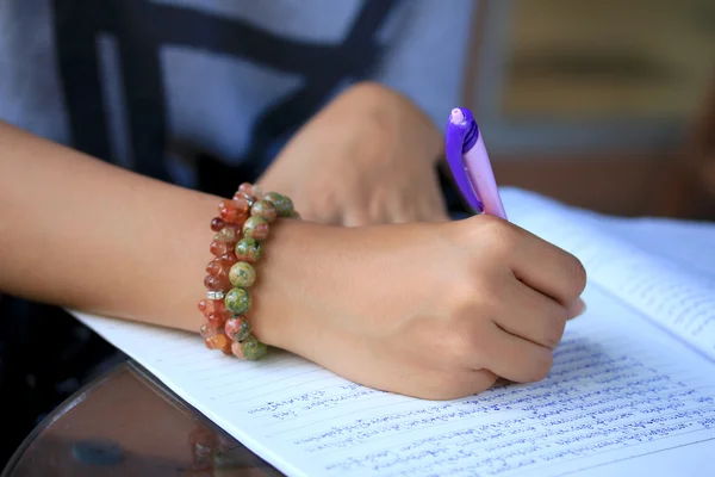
Looking at this photo, what's the depth of the pen clip at (x=457, y=150)? Measure in m. Round it. Just the number. Answer: 0.41
If I'm looking through this camera, how far away is the purple pen at (x=472, y=163)? Measure in m. Round it. Just the number. Answer: 0.42
What's the camera's distance to the beaded bracelet at (x=237, y=268)? Measure in m. Round it. Just the number. Answer: 0.44
Tell me the distance between the camera and the point at (x=359, y=267). Measure in m. Round it. Just the number. Answer: 0.43
Measure the purple pen at (x=472, y=163) to the pen clip at (x=457, y=150), straight line. Measure in m. Round it. Just the number. Answer: 0.01
Say the depth of the point at (x=653, y=379). Measure in m. Round it. Just the number. Answer: 0.46
What is the depth value of the point at (x=244, y=372)? Measure in m. Round it. Just the number. Answer: 0.44
Depth to the point at (x=135, y=67), please. Measure in m. Round it. Just the number. Answer: 0.63
